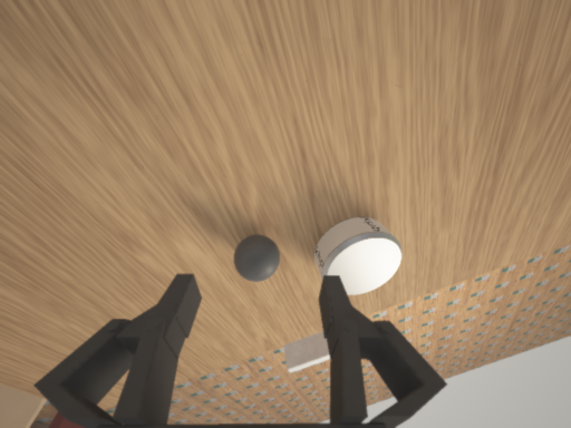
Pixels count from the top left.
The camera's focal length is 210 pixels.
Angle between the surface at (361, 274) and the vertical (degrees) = 90
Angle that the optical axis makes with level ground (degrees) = 58
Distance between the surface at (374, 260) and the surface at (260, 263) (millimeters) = 112
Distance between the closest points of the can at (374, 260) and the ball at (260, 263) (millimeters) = 42
